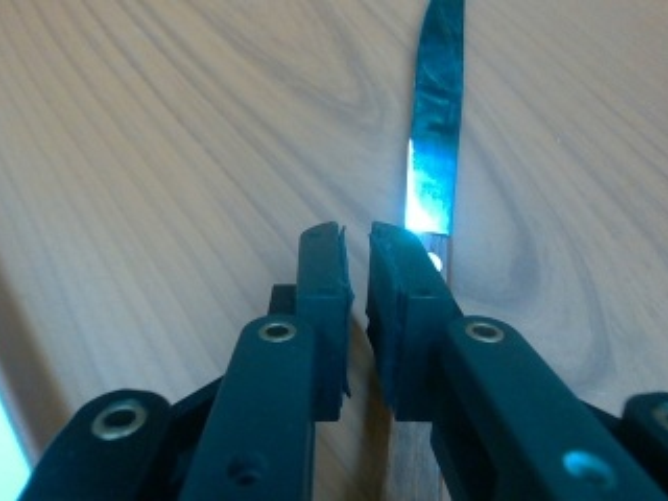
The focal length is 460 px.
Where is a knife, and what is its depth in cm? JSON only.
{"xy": [431, 170], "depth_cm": 13.3}
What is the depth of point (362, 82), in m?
0.146
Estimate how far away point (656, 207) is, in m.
0.132
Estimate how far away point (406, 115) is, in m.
0.142
